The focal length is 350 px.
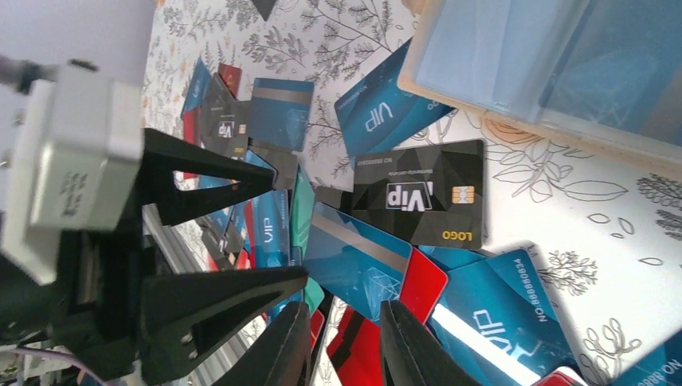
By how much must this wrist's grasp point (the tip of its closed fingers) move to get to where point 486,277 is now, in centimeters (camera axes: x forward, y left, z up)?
(6.5, -6.5, -0.4)

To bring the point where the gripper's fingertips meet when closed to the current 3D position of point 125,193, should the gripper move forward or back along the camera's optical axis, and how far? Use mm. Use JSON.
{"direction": "forward", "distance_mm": 19}

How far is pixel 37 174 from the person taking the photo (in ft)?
0.33

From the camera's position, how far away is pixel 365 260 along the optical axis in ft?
0.70

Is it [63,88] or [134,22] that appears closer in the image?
[63,88]

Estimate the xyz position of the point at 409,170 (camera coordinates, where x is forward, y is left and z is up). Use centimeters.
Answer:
(19.6, -3.8, 1.4)

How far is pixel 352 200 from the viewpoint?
8.87 inches

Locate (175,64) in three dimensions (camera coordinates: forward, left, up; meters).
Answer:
(0.476, 0.231, 0.182)

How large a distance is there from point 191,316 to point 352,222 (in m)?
0.12

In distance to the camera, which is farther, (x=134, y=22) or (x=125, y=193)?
(x=134, y=22)

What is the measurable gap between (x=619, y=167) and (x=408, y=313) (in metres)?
0.11

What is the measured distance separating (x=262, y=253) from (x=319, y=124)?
0.12 m

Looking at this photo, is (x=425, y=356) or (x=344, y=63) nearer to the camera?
(x=425, y=356)

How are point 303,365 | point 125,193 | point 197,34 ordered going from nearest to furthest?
point 303,365, point 125,193, point 197,34

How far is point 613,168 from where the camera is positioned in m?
0.13

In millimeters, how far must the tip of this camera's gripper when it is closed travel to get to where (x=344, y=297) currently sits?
134

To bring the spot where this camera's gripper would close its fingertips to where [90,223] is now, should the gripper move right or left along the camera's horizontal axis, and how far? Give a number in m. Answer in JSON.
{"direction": "left", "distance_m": 0.089}

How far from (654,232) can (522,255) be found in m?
0.04

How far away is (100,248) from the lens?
0.472ft

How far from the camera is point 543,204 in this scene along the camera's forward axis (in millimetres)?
149

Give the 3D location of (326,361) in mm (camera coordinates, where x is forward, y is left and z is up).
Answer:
(242, 12, -116)

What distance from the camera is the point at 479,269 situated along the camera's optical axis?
16.3 cm

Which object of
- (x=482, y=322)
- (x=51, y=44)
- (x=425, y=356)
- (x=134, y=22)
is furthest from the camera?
(x=134, y=22)

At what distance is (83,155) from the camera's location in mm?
100

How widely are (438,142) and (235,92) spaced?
24.1 cm

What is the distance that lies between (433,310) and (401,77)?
0.13 meters

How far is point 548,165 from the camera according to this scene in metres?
0.15
